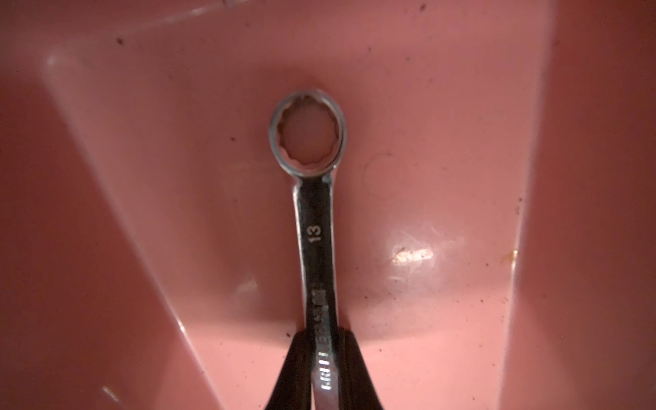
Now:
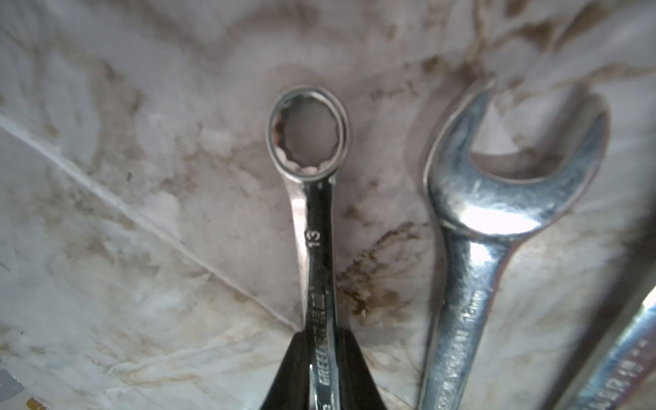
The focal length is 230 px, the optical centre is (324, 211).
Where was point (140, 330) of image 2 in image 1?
out of view
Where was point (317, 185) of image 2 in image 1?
moved
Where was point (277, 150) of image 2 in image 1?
moved
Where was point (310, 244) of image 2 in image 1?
moved
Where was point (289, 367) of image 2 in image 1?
on the gripper
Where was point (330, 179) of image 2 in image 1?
moved
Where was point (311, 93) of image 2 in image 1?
moved
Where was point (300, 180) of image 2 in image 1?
moved
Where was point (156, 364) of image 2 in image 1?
out of view
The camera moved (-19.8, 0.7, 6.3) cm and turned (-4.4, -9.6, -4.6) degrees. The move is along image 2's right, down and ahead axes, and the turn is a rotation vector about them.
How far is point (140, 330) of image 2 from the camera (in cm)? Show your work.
Match in image 1: out of view, so can't triangulate
Depth ≈ 11.9 cm
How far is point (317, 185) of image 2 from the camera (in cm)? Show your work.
Match in image 1: it moved, so can't triangulate
Depth ≈ 6.3 cm
